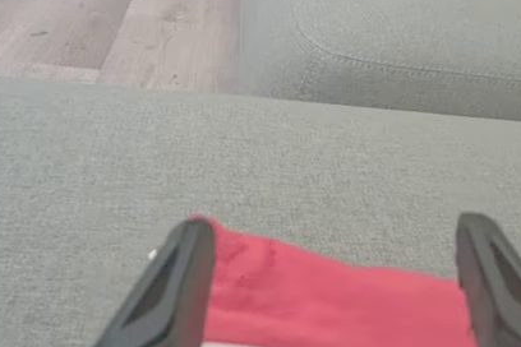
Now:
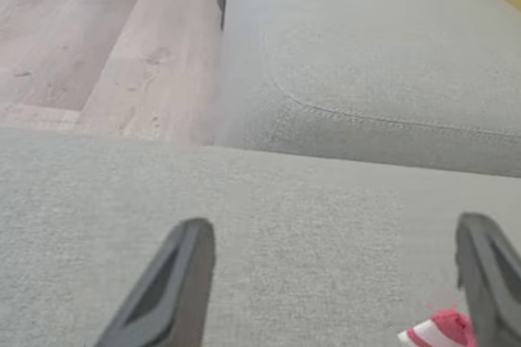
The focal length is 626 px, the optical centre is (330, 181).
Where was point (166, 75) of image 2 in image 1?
[184, 33]
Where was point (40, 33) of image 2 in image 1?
out of view
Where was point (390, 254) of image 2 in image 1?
[440, 201]
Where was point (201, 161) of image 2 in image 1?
[236, 109]
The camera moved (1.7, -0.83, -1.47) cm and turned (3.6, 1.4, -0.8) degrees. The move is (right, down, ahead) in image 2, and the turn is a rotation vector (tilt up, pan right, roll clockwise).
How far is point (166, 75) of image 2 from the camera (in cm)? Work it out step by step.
Same point in image 1: (184, 33)
Lens distortion: small
With the camera's turn undone = (184, 33) rotated by (-3.6, -1.4, 0.8) degrees = (172, 71)
Shift in x = 172 - 166 = 6 px, too small to triangulate
Depth ≈ 148.0 cm
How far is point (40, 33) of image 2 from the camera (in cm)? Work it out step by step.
Same point in image 1: out of view, so can't triangulate
Depth ≈ 154.3 cm
